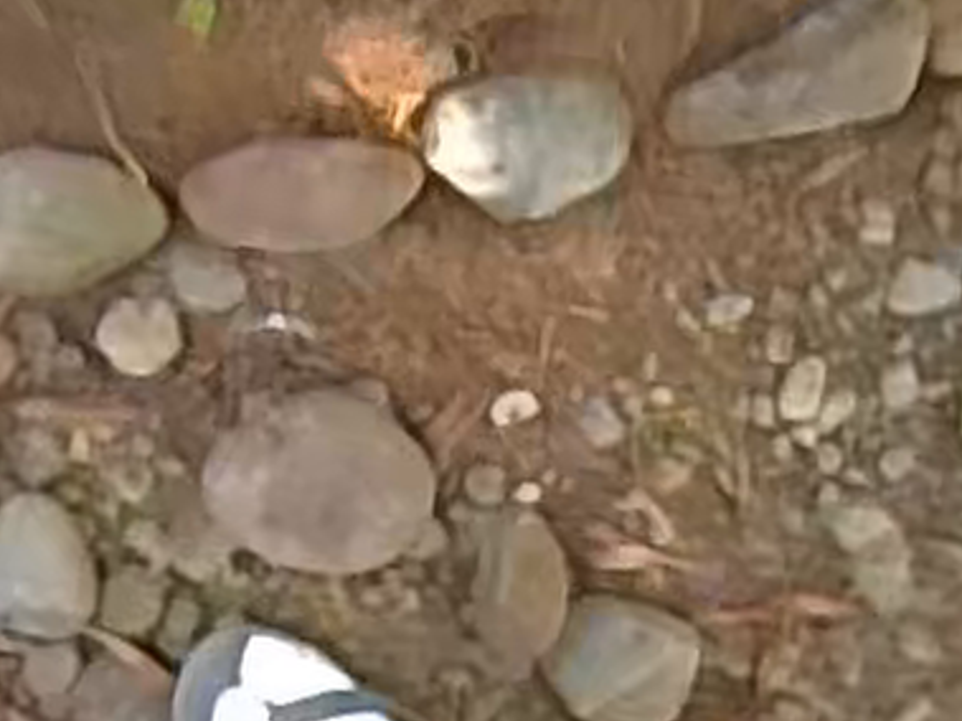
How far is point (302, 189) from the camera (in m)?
1.005
